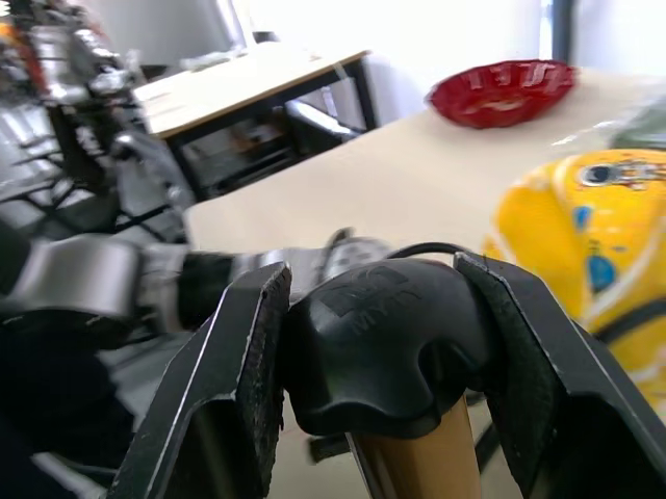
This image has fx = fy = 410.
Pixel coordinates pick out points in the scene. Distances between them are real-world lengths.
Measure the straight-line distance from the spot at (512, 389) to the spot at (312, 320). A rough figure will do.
4 cm
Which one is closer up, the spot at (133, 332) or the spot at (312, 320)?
The spot at (312, 320)
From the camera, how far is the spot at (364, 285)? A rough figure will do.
8 cm
